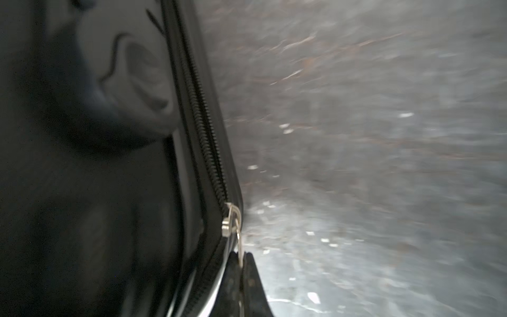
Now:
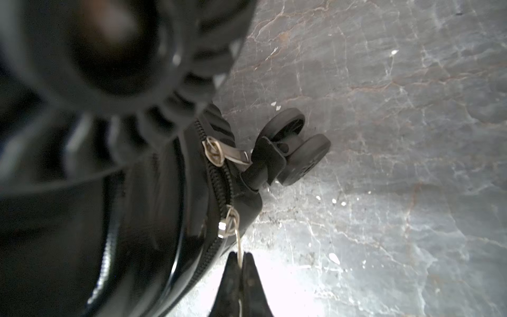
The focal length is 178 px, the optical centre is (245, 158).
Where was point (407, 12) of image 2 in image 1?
[424, 82]
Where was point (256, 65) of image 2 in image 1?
[274, 81]
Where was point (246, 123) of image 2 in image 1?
[251, 136]
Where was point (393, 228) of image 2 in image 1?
[374, 280]
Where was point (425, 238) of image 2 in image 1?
[400, 295]
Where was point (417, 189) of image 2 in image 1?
[402, 248]
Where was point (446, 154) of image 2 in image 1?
[432, 222]
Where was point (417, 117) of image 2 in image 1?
[414, 181]
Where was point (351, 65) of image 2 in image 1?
[367, 113]
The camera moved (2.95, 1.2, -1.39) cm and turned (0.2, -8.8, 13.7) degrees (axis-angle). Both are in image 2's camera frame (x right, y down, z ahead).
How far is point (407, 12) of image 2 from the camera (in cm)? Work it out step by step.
Same point in image 1: (424, 82)
Lens distortion: small, but non-square pixels can throw off triangulation
Depth ≈ 15.4 cm
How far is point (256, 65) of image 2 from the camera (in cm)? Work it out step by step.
Same point in image 1: (274, 81)
Lens distortion: small, but non-square pixels can throw off triangulation
Depth ≈ 20.9 cm
